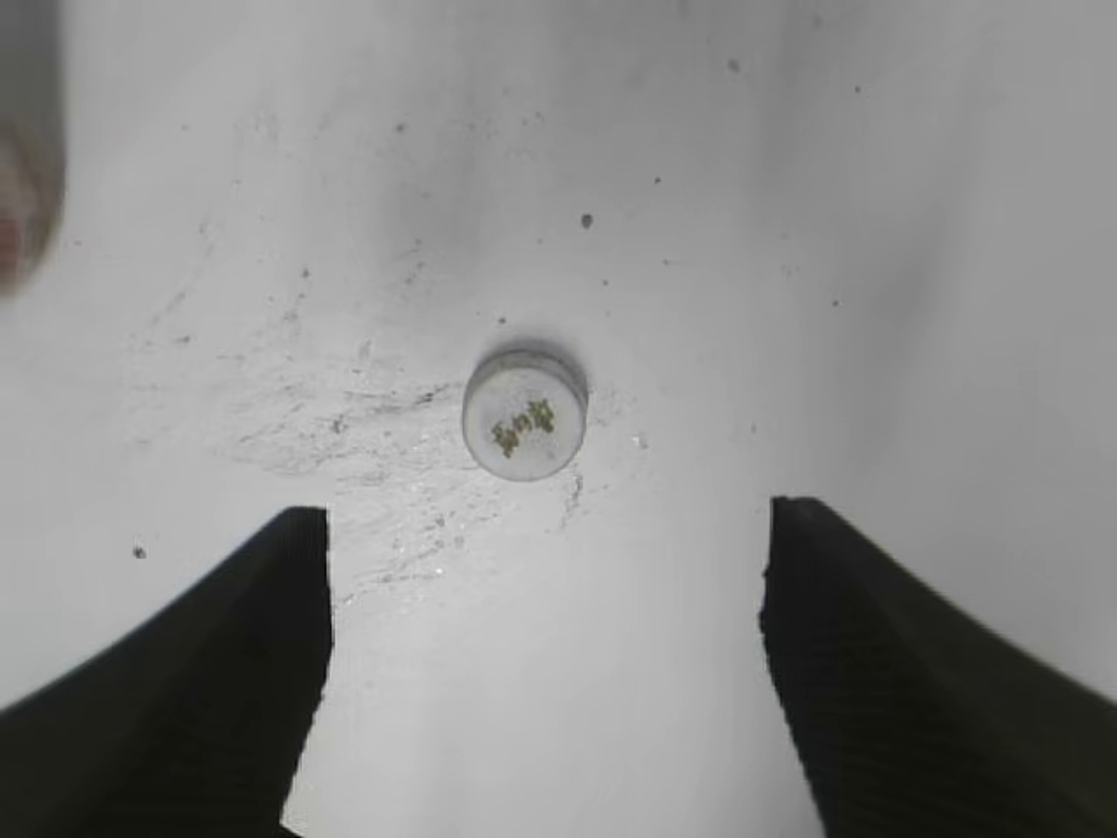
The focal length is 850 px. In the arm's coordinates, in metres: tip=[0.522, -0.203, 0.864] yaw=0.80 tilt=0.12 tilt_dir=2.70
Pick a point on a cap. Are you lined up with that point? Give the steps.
Cap: pixel (522, 412)
Spot straight below the gripper: (561, 390)
Error right in the picture ≈ -0.009 m
Error up in the picture ≈ -0.005 m
Picture right, in the arm's axes = (cos(yaw), sin(yaw)) = (cos(0.80), sin(0.80)) = (0.697, 0.717)
Picture up, in the arm's axes = (-sin(yaw), cos(yaw)) = (-0.717, 0.697)
Move = error right * picture right + error up * picture up = -0.009 * (0.697, 0.717) + (-0.005) * (-0.717, 0.697) = (-0.003, -0.010) m
Target = tip + move = (0.522, -0.203) + (-0.003, -0.010) = (0.519, -0.213) m
Length of the move = sqrt((-0.003)^2 + (-0.010)^2) = 0.010 m
Lined up (within 0.02 m)? 0.010 < 0.02, so yes
